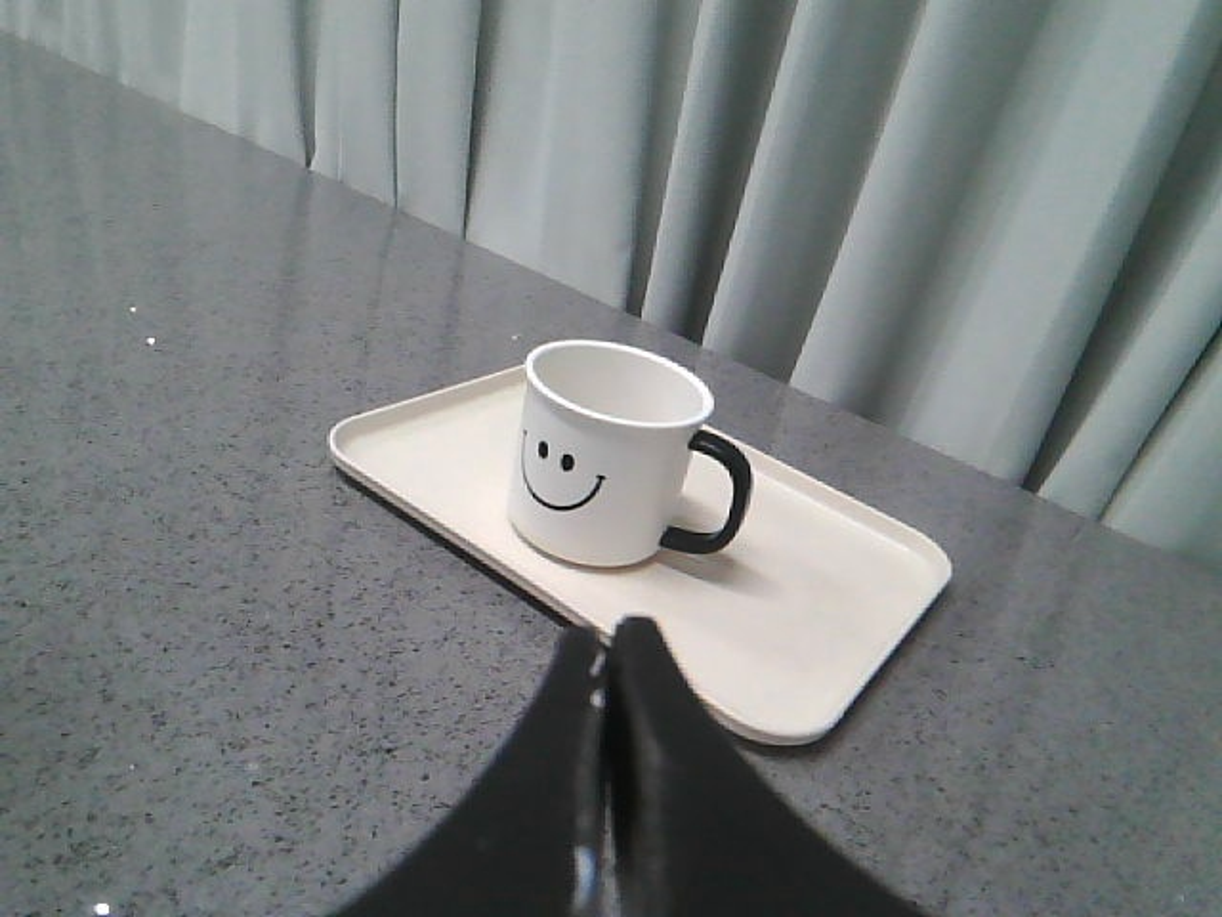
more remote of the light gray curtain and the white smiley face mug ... The light gray curtain
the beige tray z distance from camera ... 45 centimeters
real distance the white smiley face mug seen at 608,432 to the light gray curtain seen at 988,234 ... 37 centimeters
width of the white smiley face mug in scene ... 11 centimeters
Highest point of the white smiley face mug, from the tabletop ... 9 centimeters
